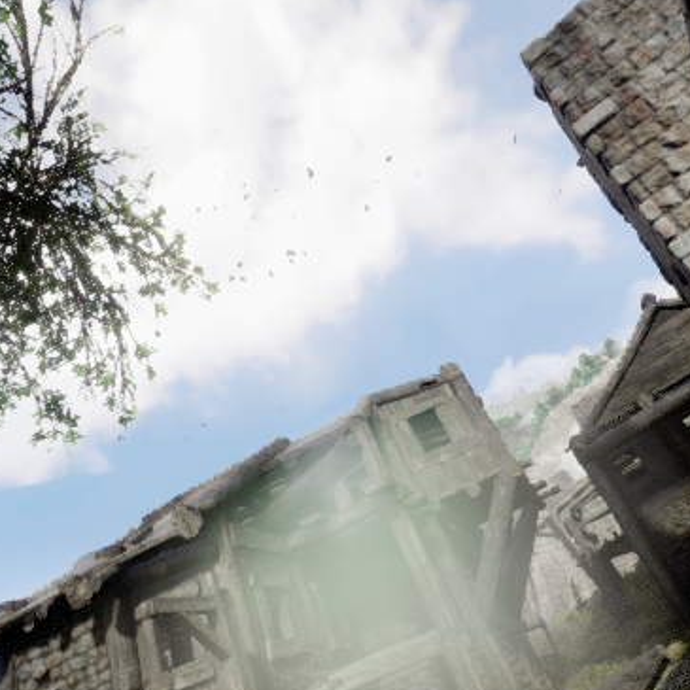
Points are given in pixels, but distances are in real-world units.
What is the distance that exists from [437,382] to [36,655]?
33.2 ft

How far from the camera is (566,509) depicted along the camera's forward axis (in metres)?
28.7

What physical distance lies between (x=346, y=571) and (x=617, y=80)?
11.0 m

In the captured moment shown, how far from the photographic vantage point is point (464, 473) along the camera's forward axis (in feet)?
44.5

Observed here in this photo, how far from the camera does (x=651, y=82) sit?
11.0 metres

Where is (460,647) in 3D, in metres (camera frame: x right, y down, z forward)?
(1.98, 5.26, 9.96)

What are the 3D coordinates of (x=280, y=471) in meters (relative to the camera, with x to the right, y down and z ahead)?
(-1.66, 3.31, 15.06)

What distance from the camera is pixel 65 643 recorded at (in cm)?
1001

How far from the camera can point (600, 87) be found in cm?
1148

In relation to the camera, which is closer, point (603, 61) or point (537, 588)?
point (603, 61)

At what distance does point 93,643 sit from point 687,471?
57.0 feet

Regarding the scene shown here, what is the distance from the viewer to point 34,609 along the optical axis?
1042cm

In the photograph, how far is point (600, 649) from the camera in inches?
758

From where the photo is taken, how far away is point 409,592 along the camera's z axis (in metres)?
12.8

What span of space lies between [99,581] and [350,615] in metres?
6.02

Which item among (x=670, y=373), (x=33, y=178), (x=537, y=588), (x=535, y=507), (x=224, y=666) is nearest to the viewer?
(x=33, y=178)

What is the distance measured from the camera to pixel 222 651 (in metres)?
7.49

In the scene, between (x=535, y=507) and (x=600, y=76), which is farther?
(x=535, y=507)

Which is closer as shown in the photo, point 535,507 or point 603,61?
point 603,61

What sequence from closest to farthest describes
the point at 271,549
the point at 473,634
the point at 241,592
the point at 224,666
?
1. the point at 224,666
2. the point at 241,592
3. the point at 271,549
4. the point at 473,634

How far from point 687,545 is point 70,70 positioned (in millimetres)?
20461

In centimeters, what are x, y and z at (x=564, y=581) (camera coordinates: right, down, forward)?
(1404, 1538, 3792)

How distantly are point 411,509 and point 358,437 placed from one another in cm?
187
